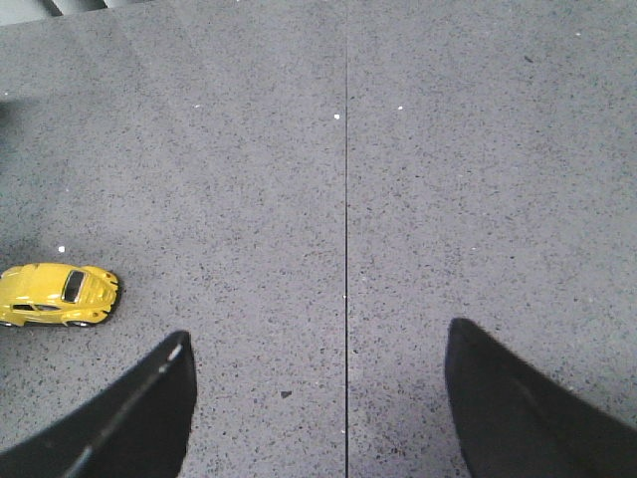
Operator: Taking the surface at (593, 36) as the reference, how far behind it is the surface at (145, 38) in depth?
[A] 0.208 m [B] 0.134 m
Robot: [B] 0.134 m
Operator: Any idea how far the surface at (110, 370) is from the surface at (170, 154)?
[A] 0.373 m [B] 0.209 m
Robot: [B] 0.209 m
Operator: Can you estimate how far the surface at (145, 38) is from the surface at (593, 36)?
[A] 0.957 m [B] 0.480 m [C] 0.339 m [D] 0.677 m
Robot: [B] 0.480 m
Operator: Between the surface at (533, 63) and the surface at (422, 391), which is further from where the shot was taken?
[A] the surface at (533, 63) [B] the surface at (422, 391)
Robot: [A] the surface at (533, 63)
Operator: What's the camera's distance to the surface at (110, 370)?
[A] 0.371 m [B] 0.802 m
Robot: [A] 0.371 m
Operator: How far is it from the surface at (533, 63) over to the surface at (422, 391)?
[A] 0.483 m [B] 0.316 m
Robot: [B] 0.316 m
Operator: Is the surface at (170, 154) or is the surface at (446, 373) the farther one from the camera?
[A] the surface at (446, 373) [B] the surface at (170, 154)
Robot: [B] the surface at (170, 154)
